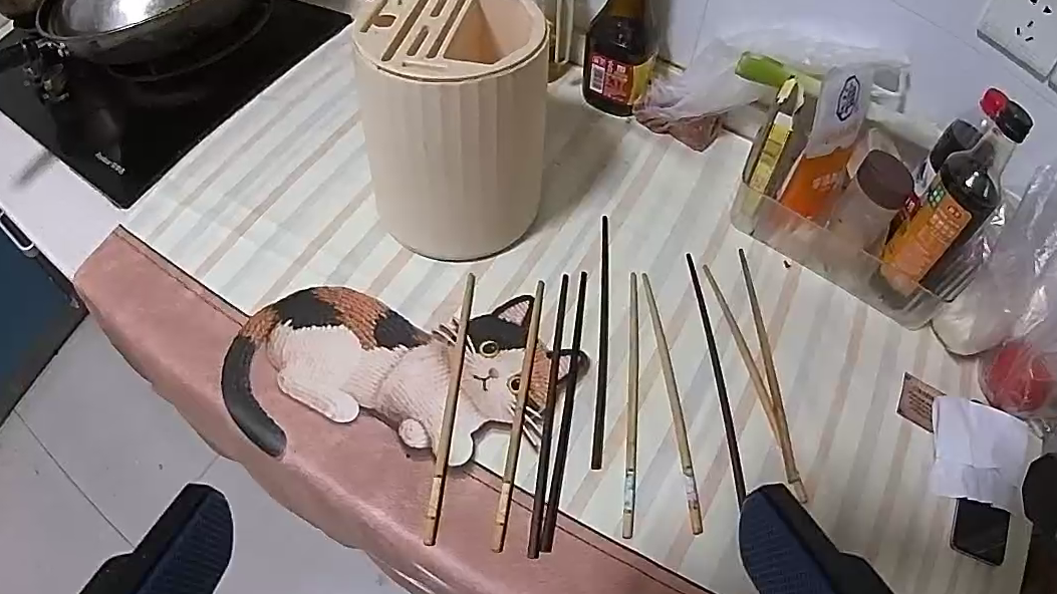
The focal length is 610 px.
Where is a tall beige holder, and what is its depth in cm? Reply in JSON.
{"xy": [453, 59], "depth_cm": 42.4}
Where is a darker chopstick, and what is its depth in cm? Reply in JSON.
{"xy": [597, 449], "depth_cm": 46.4}
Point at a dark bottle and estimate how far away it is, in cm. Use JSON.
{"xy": [619, 54], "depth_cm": 59.1}
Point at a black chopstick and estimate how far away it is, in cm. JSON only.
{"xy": [541, 480], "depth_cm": 45.0}
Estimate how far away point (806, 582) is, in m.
0.082
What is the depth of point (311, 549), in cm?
115.2
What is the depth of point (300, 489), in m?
0.493
